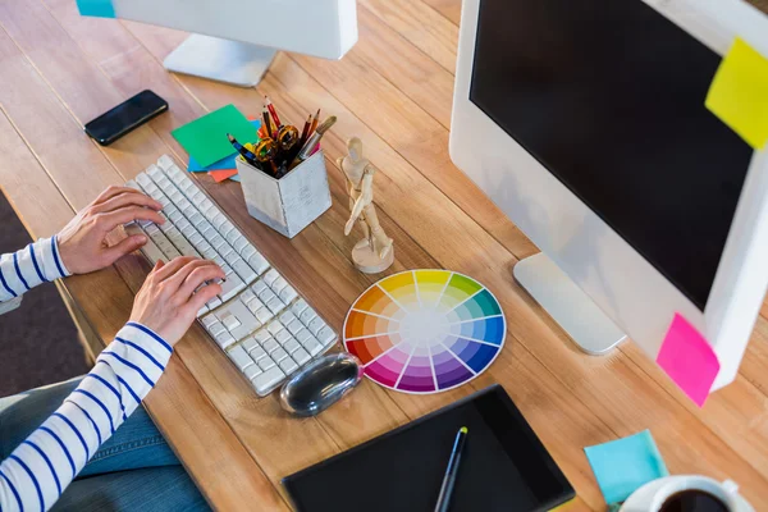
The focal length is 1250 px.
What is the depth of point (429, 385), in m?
1.51
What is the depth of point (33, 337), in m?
2.46
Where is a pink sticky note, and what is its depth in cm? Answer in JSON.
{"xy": [689, 360], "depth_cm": 136.1}
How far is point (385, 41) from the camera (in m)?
1.99
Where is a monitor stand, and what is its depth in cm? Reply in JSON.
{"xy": [568, 305], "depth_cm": 157.6}
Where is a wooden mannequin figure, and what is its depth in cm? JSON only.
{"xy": [365, 213], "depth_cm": 160.4}
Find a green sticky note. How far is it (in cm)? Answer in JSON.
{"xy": [215, 135], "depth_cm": 183.2}
